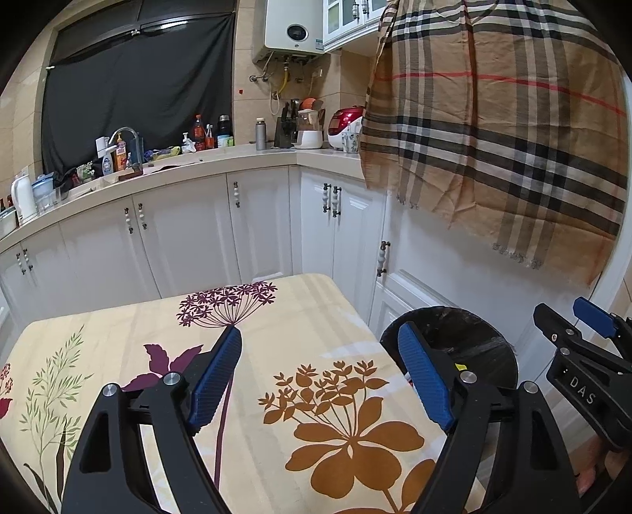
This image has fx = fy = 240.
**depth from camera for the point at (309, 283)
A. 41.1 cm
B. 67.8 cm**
A

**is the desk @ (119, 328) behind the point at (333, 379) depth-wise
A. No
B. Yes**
B

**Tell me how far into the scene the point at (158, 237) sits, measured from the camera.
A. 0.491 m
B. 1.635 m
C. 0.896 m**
C

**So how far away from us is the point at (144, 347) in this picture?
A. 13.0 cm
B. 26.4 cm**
B

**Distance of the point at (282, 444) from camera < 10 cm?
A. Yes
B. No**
B

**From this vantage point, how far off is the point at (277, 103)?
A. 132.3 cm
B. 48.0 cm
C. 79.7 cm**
A

